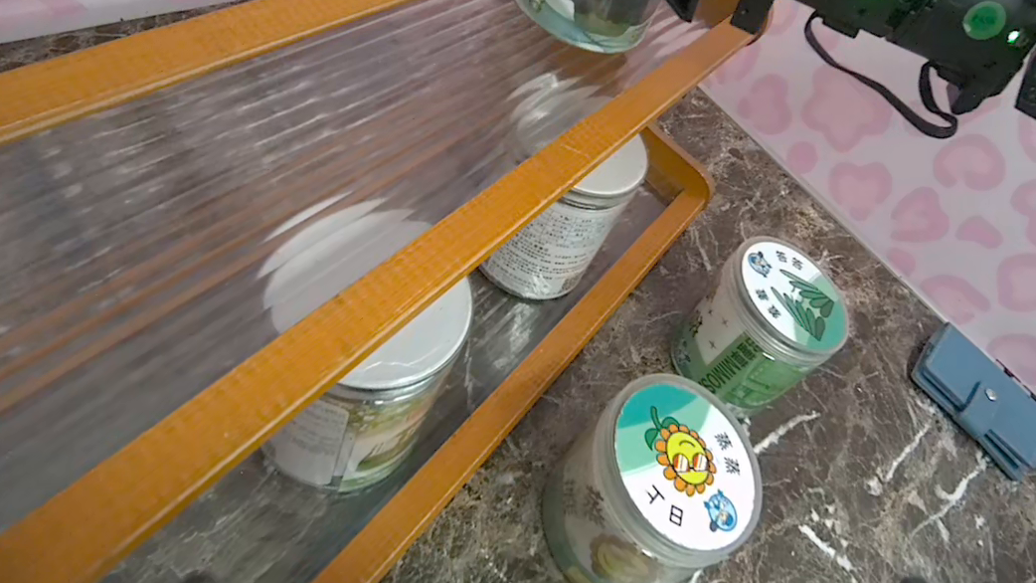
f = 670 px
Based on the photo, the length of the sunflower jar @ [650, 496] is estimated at 11.4 cm.
